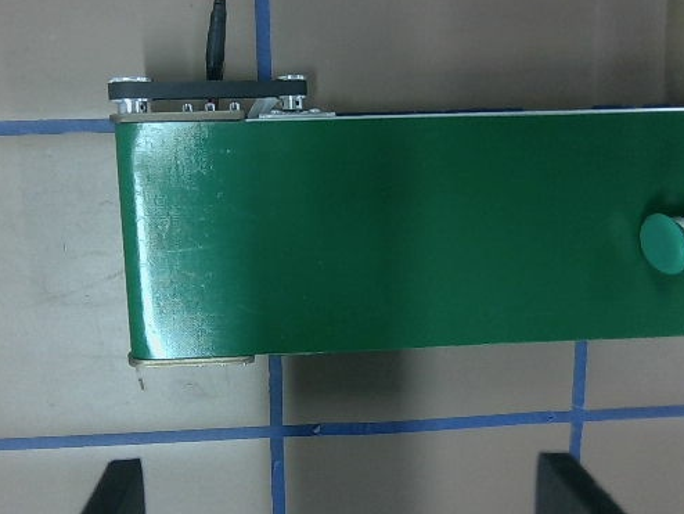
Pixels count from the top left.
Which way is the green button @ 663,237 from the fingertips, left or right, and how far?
Best guess: 8.8 in right.

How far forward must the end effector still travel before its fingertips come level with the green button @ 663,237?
Looks like 9.8 in.

